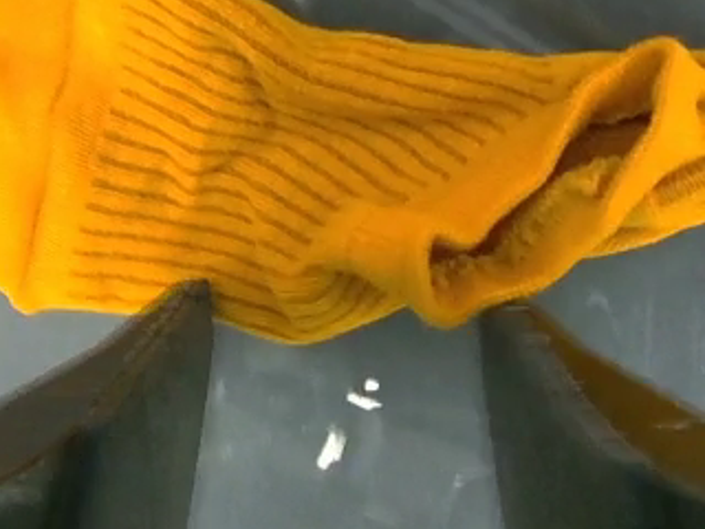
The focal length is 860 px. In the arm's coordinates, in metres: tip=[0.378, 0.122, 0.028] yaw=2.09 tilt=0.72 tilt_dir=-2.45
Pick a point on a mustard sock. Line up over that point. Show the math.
Mustard sock: at (283, 179)
Going straight down, the gripper lands at: (342, 301)
Offset right in the image ≈ -0.008 m
Offset up in the image ≈ 0.023 m
Image right, in the arm's axes = (cos(yaw), sin(yaw)) = (cos(2.09), sin(2.09)) = (-0.496, 0.868)
Image up, in the arm's axes = (-sin(yaw), cos(yaw)) = (-0.868, -0.496)
Move = offset right × image right + offset up × image up = -0.008 × (-0.496, 0.868) + 0.023 × (-0.868, -0.496) = (-0.016, -0.018) m
Target = tip + move = (0.378, 0.122) + (-0.016, -0.018) = (0.362, 0.104) m
Distance to move = √((-0.016)² + (-0.018)²) = 0.024 m
Lined up to begin with (within 0.02 m)? 0.024 ≥ 0.02, so no
